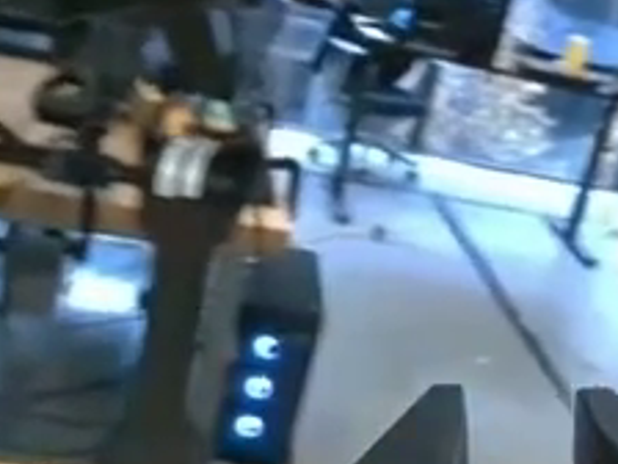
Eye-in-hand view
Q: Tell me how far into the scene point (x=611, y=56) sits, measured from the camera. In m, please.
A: About 5.16 meters from the camera.
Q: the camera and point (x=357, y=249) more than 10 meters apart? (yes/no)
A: No.
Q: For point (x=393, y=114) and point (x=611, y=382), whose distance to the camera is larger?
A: It would be point (x=393, y=114).
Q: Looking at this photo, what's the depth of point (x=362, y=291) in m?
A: 4.00 meters, roughly.
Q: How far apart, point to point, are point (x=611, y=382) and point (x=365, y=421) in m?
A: Just about 1.23 meters.
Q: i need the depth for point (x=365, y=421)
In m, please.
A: About 3.00 meters.
